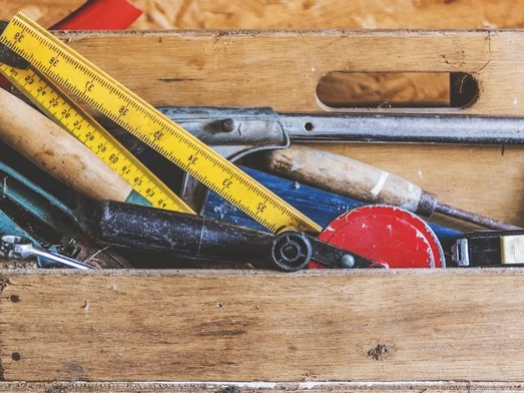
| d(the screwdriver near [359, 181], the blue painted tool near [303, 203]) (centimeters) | 3.8 |
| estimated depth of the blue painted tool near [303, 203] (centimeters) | 75.4 |
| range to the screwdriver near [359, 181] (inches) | 29.4 |
